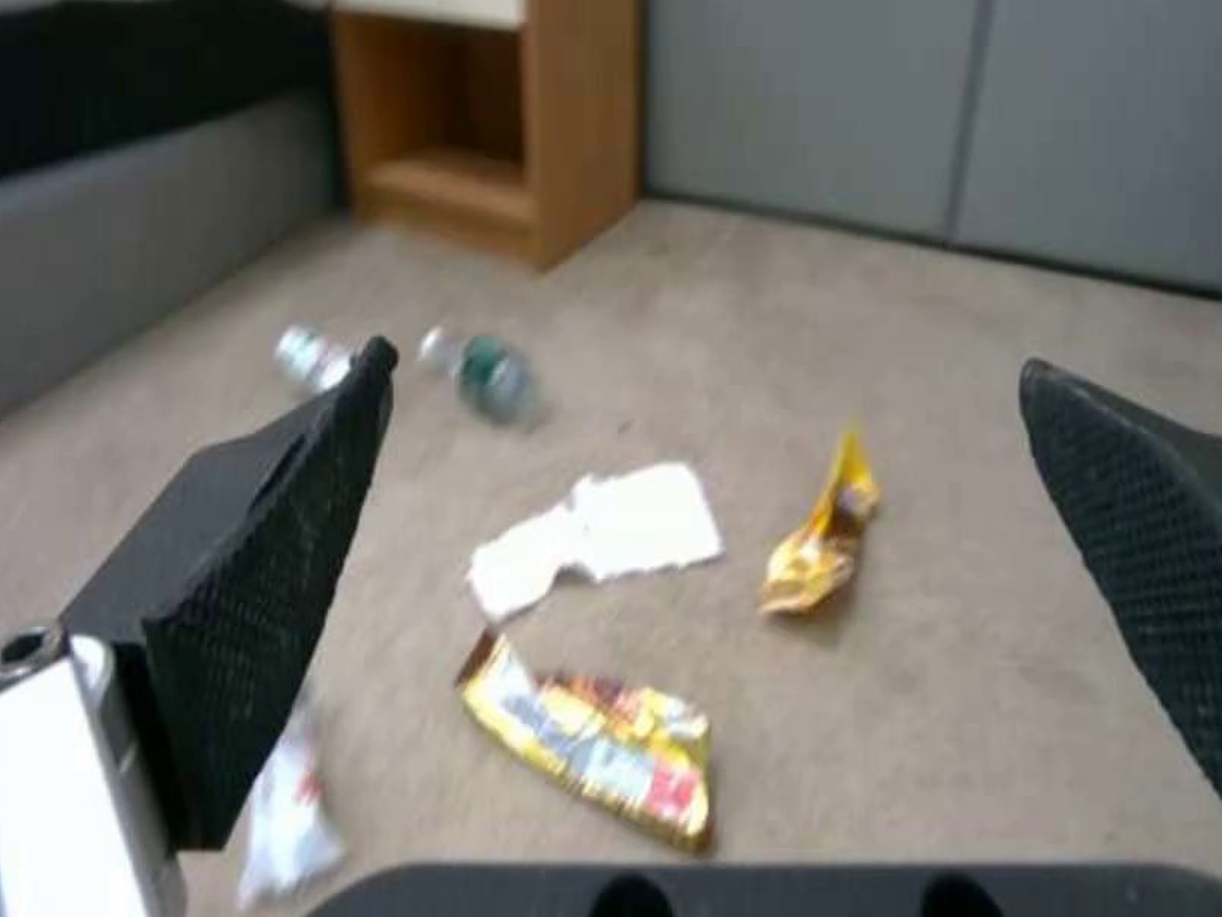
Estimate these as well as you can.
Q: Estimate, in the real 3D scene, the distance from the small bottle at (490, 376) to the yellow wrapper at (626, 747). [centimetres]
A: 38 centimetres
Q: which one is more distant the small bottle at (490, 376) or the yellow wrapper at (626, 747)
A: The small bottle
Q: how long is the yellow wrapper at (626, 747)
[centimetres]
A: 18 centimetres
